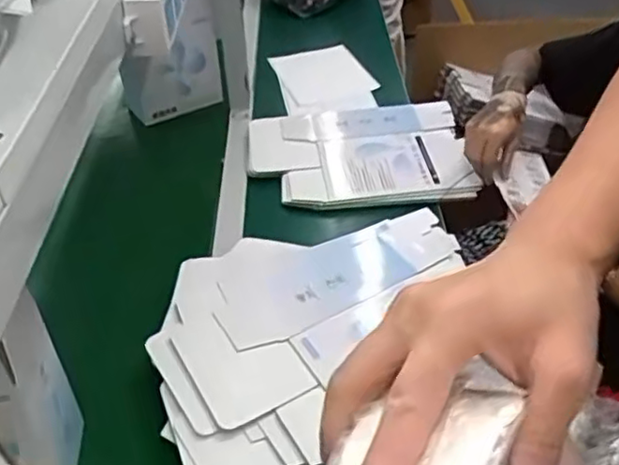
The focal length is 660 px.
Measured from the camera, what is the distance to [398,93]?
5.678 feet

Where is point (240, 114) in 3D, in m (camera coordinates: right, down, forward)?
(-0.127, -0.215, 1.207)

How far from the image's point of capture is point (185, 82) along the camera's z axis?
4.046ft

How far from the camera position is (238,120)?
118.7 cm

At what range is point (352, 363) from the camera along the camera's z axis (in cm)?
32.0

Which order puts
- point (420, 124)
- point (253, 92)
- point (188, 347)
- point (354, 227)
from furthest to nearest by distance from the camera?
point (253, 92)
point (420, 124)
point (354, 227)
point (188, 347)

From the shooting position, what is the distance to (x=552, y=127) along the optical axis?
168.7 centimetres

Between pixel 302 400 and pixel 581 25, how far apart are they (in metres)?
1.570

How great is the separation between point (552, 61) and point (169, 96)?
2.203ft

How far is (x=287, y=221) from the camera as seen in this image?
0.965m

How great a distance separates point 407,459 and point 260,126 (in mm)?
927

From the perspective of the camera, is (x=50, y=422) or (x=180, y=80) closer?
(x=50, y=422)

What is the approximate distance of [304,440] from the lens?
663 millimetres

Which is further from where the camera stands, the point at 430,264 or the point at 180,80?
the point at 180,80

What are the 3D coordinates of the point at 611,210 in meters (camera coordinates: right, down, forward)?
(0.155, -0.011, 0.339)

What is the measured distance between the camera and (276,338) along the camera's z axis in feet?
2.429

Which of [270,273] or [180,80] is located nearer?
[270,273]

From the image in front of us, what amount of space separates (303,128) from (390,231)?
35.1 cm

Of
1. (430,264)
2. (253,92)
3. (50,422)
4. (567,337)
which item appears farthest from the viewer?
(253,92)

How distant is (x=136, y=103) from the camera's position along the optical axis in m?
1.166

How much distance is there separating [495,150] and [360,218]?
0.218m

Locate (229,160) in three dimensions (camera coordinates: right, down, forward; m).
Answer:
(-0.135, -0.122, 1.118)

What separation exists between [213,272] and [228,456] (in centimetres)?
24.5
